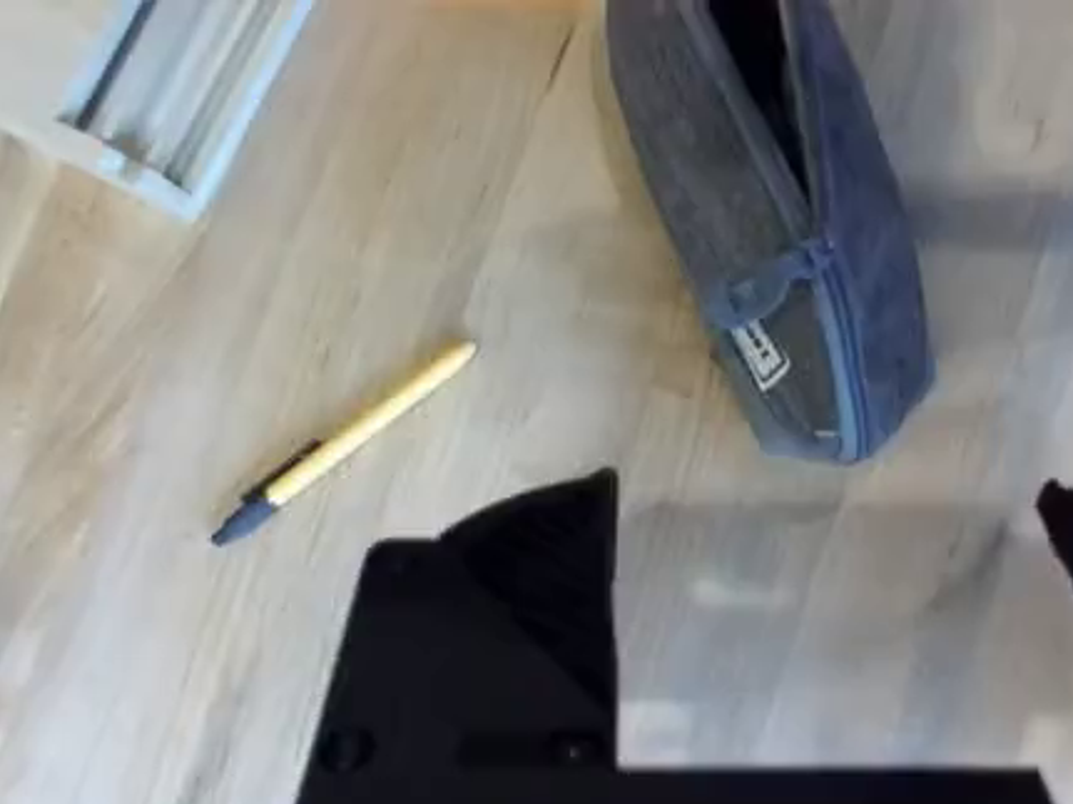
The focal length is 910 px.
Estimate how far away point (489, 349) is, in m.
0.41
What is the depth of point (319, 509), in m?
0.41
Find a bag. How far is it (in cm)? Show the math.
Pixel: (792, 237)
Edges: (675, 250), (895, 178)
Apparent span = √((895 - 675)² + (250 - 178)²) = 231 px
Real span ≈ 8.4 cm
Distance = focal length · real span / apparent span = 910 · 8.4 / 231 = 33.1 cm
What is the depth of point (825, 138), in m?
0.30
